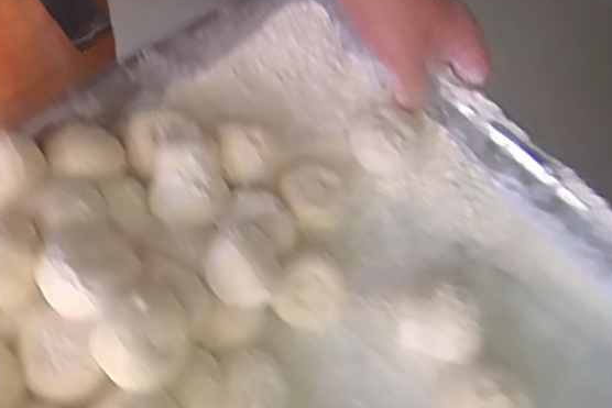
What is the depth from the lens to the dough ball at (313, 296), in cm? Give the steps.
Opposite edges: (310, 251), (310, 330)
Real size parallel to the image plane ~ 4.8 cm
Size in pixels = 330 - 251 = 79 px
Focal length ~ 650 px
Depth = focal length * real size / size in pixels = 650 * 4.8 / 79 = 39.5 cm
